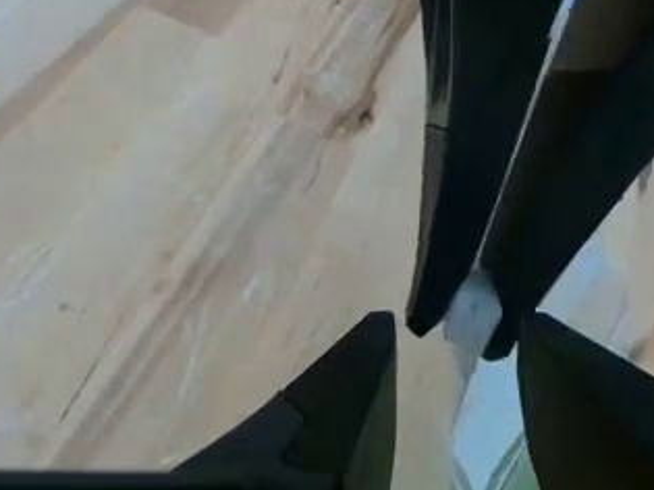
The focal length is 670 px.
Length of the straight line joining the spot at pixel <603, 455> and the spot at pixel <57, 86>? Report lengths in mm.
Close to 290 mm.
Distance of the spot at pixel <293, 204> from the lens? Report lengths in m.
Roughly 0.287 m from the viewpoint.
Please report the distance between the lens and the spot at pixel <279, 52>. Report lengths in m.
Maybe 0.334 m.
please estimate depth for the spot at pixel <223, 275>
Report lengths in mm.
It's roughly 264 mm from the lens.
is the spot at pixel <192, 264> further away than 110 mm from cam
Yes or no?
Yes
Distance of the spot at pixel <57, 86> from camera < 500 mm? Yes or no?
Yes
